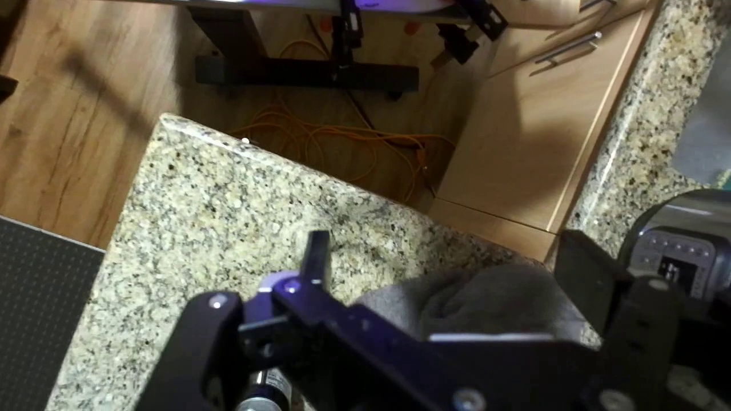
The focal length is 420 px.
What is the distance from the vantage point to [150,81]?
4.259ft

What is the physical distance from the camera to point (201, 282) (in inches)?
20.80

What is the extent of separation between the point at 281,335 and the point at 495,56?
1395 millimetres

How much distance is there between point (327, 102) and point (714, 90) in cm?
100.5

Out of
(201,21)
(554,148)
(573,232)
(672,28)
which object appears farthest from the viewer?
(554,148)

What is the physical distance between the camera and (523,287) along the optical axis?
0.516 metres

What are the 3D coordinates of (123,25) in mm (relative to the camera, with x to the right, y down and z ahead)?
(-749, -553, 1278)

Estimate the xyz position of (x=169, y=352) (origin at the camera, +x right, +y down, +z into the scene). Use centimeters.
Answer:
(-4.2, 3.1, 8.9)

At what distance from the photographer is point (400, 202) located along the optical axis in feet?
4.702

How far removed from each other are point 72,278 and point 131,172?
14.97 inches

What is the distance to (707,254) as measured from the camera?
454mm

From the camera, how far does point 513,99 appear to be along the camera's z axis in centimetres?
107.9

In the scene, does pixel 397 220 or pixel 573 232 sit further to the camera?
pixel 397 220

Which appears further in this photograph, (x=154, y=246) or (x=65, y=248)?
(x=65, y=248)

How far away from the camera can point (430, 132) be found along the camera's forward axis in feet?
4.673

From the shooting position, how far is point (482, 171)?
1086 mm

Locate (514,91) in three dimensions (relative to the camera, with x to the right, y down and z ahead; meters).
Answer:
(0.380, -0.301, 1.091)

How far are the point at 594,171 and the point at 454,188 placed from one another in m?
0.615

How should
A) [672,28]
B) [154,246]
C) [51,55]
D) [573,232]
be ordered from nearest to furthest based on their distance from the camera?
[573,232] → [154,246] → [672,28] → [51,55]

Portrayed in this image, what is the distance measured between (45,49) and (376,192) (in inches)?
43.22

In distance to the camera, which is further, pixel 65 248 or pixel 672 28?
pixel 65 248

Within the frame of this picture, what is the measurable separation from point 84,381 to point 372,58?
1.155 metres

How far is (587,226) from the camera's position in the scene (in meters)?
0.599
